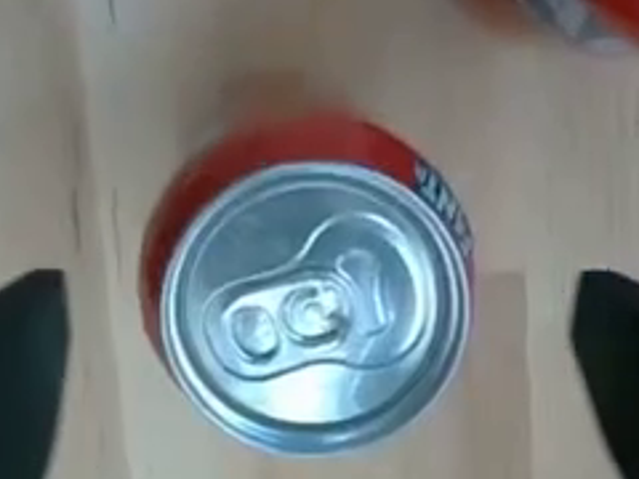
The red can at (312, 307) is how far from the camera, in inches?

roughly 6.1 in

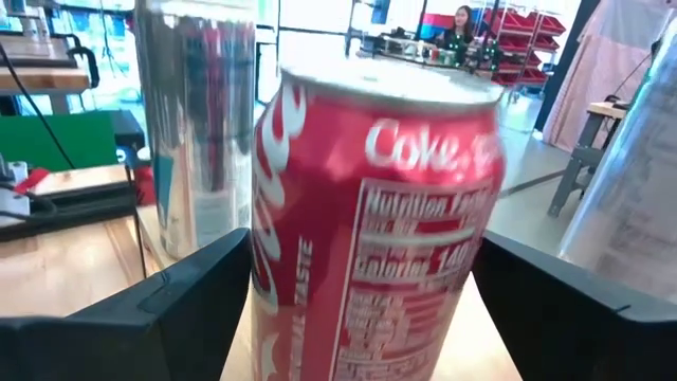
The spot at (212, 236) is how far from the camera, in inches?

roughly 7.3 in

